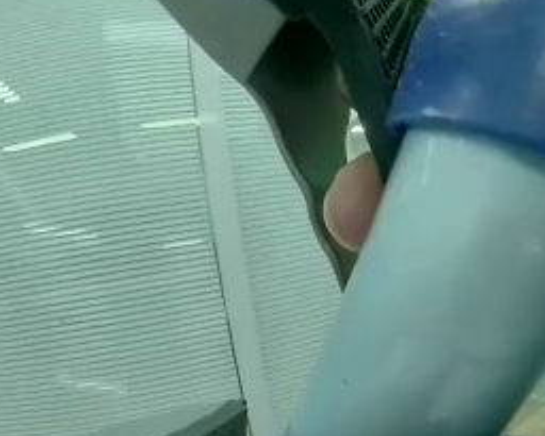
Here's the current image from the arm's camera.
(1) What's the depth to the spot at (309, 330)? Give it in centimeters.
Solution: 111.7 cm
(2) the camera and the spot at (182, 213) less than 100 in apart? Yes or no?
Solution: yes
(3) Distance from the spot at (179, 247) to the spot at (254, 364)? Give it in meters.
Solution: 0.486 m
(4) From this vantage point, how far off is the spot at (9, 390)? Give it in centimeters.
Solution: 84.6 cm
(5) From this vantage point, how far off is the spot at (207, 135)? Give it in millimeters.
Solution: 1070 mm
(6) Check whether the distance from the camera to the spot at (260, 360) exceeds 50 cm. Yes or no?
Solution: yes
